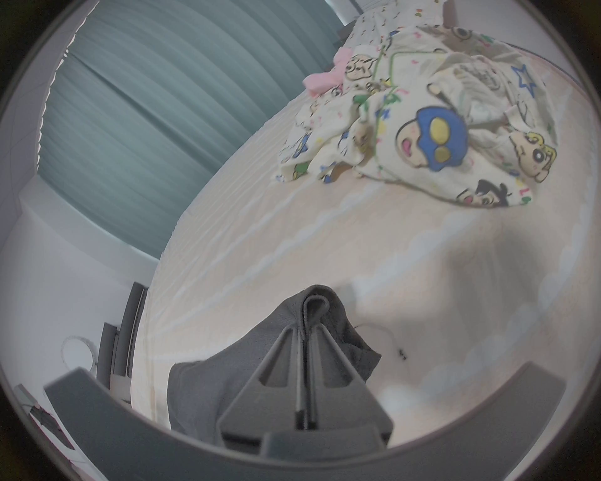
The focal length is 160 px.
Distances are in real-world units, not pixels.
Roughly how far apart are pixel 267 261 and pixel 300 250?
48 mm

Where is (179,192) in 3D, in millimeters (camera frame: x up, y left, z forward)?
(479, 1203, 1350)

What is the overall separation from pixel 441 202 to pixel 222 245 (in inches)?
12.87

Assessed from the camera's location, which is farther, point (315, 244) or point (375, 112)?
point (315, 244)

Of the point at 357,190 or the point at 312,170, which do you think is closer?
the point at 357,190

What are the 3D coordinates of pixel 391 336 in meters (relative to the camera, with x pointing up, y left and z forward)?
(-0.059, -0.056, 0.083)

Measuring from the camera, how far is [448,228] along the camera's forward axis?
0.288 feet

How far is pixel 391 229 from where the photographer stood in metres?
0.12

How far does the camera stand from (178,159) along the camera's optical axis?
3.718 feet

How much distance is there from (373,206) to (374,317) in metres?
0.09

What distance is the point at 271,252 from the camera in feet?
0.63

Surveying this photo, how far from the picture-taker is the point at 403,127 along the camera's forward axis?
0.08 m

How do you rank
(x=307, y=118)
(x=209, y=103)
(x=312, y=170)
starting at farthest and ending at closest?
(x=209, y=103) → (x=307, y=118) → (x=312, y=170)

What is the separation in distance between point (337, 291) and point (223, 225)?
308 millimetres

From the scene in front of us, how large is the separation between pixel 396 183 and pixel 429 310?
0.351 ft

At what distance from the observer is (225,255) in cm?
26.7

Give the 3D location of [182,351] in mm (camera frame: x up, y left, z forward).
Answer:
(-201, 215, 221)

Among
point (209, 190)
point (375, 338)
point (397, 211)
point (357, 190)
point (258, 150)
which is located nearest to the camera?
point (375, 338)

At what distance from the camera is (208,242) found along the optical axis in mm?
360

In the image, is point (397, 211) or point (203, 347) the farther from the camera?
point (203, 347)

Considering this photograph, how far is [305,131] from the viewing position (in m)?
0.24

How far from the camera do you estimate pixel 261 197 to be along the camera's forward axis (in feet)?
0.94

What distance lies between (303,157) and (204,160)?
1.46 metres
